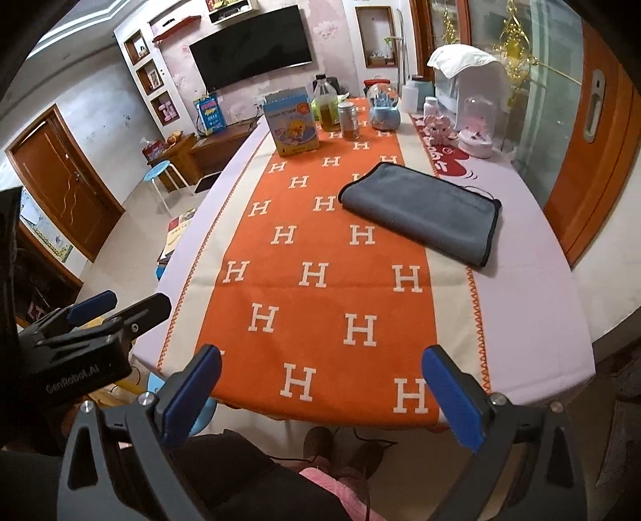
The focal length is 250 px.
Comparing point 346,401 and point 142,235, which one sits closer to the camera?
point 346,401

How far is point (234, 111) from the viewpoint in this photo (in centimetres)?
200.4

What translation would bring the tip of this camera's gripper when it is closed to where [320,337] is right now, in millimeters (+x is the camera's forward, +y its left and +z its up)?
(203, 3, -49)

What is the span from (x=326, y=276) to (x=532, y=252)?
0.391 meters

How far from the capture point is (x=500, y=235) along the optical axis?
36.5 cm

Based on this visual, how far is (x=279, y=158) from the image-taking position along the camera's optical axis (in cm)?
64.6

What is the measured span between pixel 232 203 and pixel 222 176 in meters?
0.182

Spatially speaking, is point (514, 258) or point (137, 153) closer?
point (514, 258)

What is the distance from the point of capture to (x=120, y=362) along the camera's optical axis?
0.251 ft

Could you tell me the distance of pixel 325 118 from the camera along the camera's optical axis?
657mm

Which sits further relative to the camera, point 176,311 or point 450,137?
point 450,137

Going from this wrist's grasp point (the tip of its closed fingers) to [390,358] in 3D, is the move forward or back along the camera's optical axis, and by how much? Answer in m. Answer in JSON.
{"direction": "forward", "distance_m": 0.167}

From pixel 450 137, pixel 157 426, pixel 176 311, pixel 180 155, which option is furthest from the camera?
pixel 180 155

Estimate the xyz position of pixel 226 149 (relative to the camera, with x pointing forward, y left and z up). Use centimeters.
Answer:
(203.4, 92.6, 122.8)

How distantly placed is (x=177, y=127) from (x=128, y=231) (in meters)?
1.308

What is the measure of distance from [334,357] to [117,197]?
3779 mm

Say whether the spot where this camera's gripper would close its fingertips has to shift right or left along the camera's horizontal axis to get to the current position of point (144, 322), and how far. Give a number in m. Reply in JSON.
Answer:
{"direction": "left", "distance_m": 0.105}

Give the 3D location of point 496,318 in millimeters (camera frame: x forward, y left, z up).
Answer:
(288, -256, -63)

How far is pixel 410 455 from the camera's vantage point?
0.738 m

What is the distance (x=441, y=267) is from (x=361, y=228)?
0.517 feet

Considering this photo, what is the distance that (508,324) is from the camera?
0.913 ft

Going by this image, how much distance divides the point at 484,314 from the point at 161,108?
3.169m

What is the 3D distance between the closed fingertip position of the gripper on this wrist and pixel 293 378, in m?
0.206

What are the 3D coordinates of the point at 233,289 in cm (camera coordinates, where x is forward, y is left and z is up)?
(40.7, 15.3, -2.5)

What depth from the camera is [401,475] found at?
692mm

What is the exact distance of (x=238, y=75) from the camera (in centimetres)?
163.7

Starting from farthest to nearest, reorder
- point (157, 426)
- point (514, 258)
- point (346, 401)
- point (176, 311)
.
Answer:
point (176, 311), point (514, 258), point (346, 401), point (157, 426)
